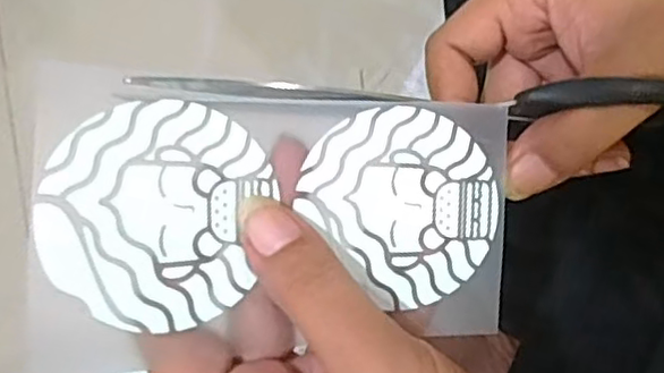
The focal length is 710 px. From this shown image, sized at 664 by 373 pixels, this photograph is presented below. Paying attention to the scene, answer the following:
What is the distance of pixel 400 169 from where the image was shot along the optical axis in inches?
9.44

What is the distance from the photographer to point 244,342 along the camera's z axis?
0.24m

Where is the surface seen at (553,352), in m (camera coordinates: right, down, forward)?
(0.141, 0.105, 0.437)

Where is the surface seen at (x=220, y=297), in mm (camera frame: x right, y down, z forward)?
(-32, 34, 233)

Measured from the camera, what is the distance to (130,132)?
0.746 feet

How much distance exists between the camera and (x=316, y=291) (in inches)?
8.57

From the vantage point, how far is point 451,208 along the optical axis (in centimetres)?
24.1

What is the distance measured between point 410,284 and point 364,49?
16.48 inches

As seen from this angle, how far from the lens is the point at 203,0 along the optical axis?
0.67 meters

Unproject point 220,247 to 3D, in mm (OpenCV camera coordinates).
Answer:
(-32, 19, 234)

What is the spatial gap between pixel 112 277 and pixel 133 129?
0.04 metres

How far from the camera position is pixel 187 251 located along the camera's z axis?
0.757 ft

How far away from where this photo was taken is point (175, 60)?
0.65 metres

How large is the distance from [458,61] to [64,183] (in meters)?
0.14

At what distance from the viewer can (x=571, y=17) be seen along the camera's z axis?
0.861ft

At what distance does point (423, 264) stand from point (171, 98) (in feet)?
0.32
